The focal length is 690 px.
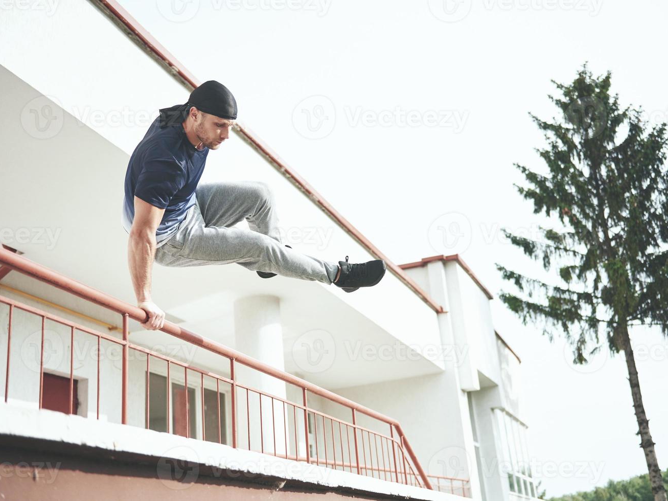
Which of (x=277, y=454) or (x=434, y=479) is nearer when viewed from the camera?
(x=277, y=454)

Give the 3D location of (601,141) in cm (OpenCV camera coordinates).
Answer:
(706, -288, 1818)

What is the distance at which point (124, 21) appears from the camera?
19.0ft

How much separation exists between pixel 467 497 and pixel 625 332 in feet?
18.9

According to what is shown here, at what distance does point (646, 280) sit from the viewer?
660 inches

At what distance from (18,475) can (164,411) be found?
9.01 meters

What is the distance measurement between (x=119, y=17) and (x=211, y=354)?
23.8ft

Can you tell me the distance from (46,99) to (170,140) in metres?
1.91

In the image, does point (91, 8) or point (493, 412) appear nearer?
point (91, 8)

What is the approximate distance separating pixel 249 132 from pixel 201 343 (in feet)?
11.9

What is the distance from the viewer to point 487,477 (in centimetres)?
1597

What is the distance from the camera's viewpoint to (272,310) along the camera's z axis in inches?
398

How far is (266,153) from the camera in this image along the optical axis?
8.22 metres

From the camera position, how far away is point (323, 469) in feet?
19.4

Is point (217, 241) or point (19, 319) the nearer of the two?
point (217, 241)

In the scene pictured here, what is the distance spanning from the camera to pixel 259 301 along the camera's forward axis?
1003 cm

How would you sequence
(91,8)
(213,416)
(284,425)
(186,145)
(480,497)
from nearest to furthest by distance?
1. (186,145)
2. (91,8)
3. (284,425)
4. (213,416)
5. (480,497)

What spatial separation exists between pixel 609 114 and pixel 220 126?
56.1ft

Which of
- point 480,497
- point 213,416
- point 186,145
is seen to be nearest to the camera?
point 186,145

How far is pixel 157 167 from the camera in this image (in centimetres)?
343

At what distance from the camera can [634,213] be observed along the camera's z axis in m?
16.9

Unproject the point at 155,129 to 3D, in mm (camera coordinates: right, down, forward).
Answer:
(-936, -635, 3662)

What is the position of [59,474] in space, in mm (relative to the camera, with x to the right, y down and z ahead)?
(-1296, 1056, 3296)
